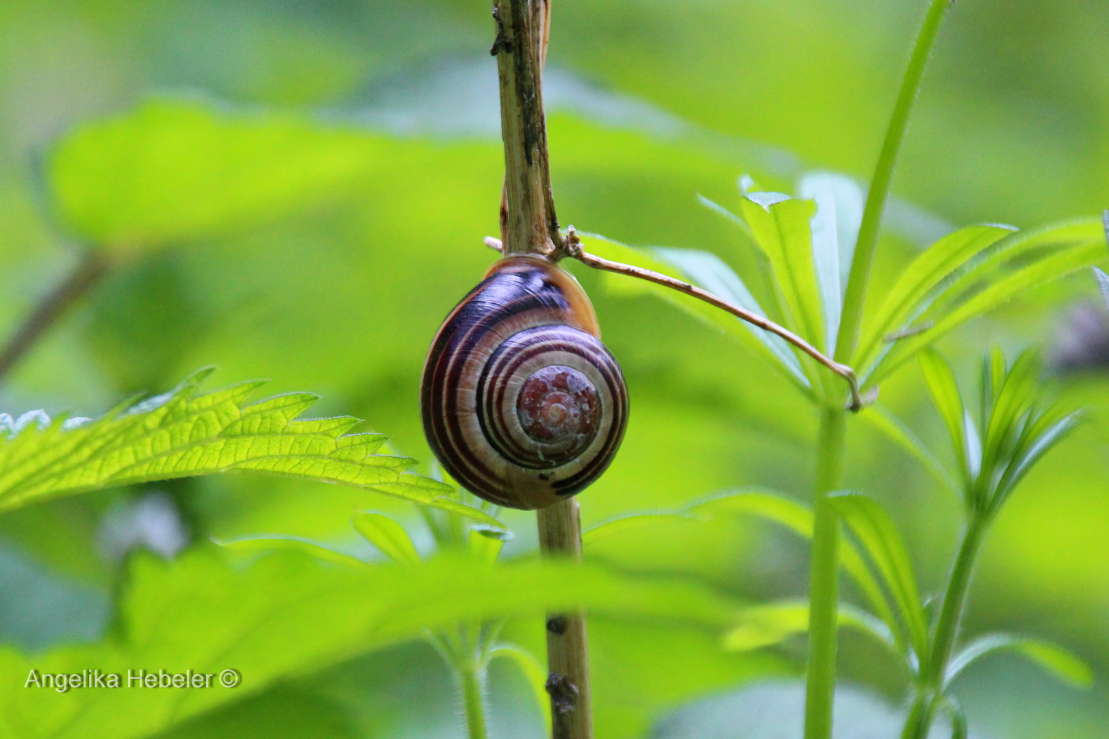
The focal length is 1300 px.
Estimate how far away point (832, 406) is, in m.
0.099
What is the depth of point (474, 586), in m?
0.068
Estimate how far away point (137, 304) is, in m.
0.177
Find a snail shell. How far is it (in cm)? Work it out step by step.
Position in the image: (522, 388)
Endpoints: (520, 255), (527, 508)
Size in the image = √((527 − 520)² + (508 − 255)²) = 253 px
True size ≈ 2.1 cm
Depth = focal length × true size / size in the image = 1300 × 2.1 / 253 = 10.8 cm
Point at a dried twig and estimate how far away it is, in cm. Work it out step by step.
Position in the image: (712, 299)
Endpoints: (486, 239), (865, 399)
Size in the image = √((865 − 486)² + (399 − 239)²) = 411 px
True size ≈ 3.1 cm
Depth = focal length × true size / size in the image = 1300 × 3.1 / 411 = 9.8 cm
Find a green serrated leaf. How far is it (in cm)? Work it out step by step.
Position in the image: (196, 171)
Endpoints: (50, 184), (379, 148)
Size in the image = √((379 − 50)² + (184 − 148)²) = 331 px
True size ≈ 4.1 cm
Depth = focal length × true size / size in the image = 1300 × 4.1 / 331 = 16.1 cm
